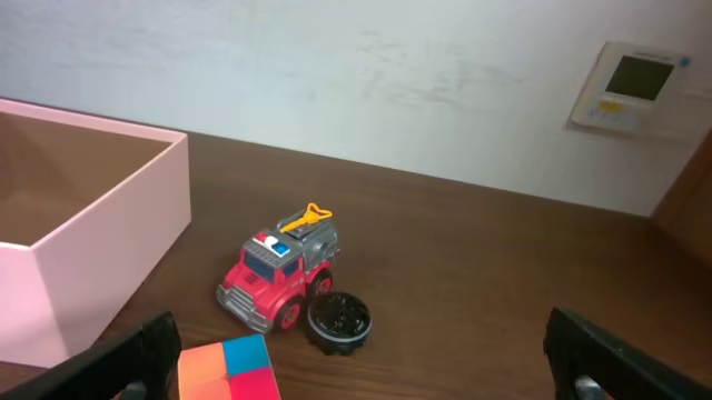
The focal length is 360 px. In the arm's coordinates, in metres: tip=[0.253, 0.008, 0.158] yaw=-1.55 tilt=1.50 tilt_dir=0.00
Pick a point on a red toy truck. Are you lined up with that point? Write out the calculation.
Red toy truck: pixel (280, 273)
Spot straight below the gripper: below the picture
Offset right in the picture ≈ -0.035 m
Offset up in the picture ≈ 0.143 m
Picture right, in the arm's axes = (cos(yaw), sin(yaw)) = (cos(-1.55), sin(-1.55)) = (0.021, -1.000)
Picture up, in the arm's axes = (-sin(yaw), cos(yaw)) = (1.000, 0.021)
Move = offset right * picture right + offset up * picture up = -0.035 * (0.021, -1.000) + 0.143 * (1.000, 0.021) = (0.142, 0.038) m
Target = tip + move = (0.253, 0.008) + (0.142, 0.038) = (0.395, 0.046) m
Distance to move = sqrt(0.142^2 + 0.038^2) = 0.147 m
Lined up (within 0.02 m)? 0.147 >= 0.02, so no
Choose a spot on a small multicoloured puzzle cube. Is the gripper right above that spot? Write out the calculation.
Small multicoloured puzzle cube: pixel (226, 372)
Spot straight below the gripper: below the picture
Offset right in the picture ≈ -0.052 m
Offset up in the picture ≈ 0.064 m
Picture right, in the arm's axes = (cos(yaw), sin(yaw)) = (cos(-1.55), sin(-1.55)) = (0.021, -1.000)
Picture up, in the arm's axes = (-sin(yaw), cos(yaw)) = (1.000, 0.021)
Move = offset right * picture right + offset up * picture up = -0.052 * (0.021, -1.000) + 0.064 * (1.000, 0.021) = (0.063, 0.053) m
Target = tip + move = (0.253, 0.008) + (0.063, 0.053) = (0.316, 0.061) m
Distance to move = sqrt(0.063^2 + 0.053^2) = 0.082 m
Lined up (within 0.02 m)? 0.082 >= 0.02, so no
